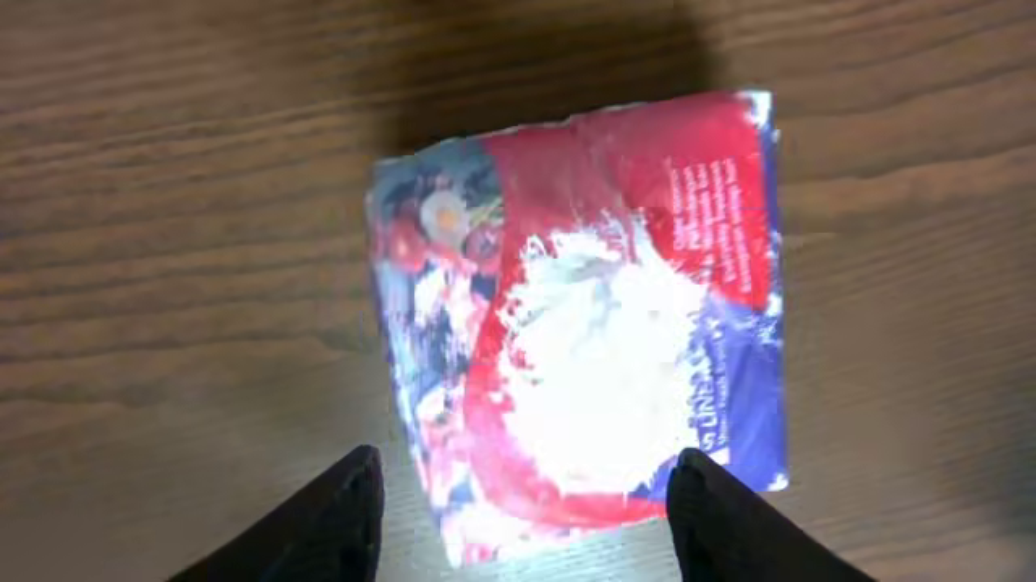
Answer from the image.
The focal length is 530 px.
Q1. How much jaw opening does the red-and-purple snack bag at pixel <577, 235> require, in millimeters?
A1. about 112 mm

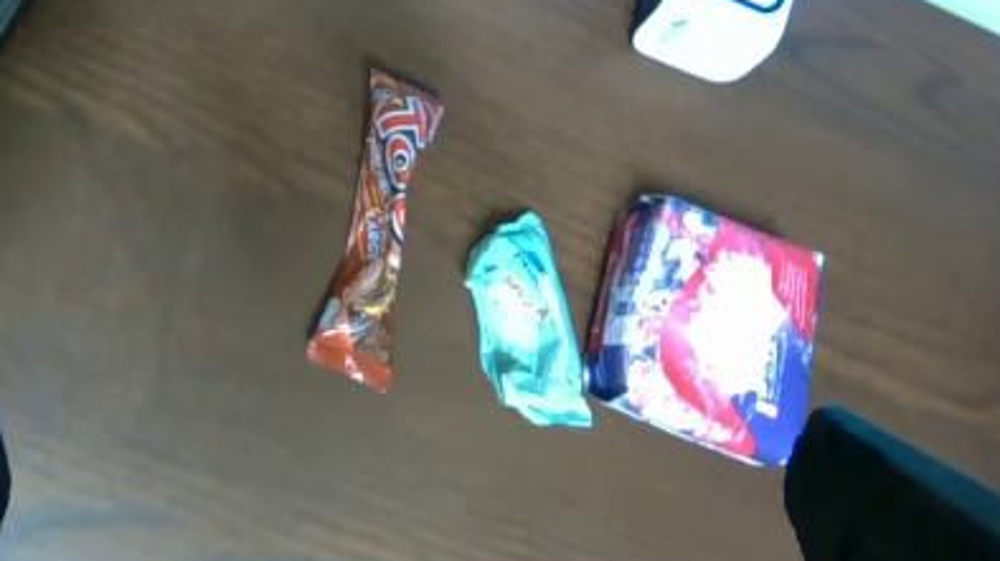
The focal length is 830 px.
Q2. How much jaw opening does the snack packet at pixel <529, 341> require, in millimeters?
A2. about 52 mm

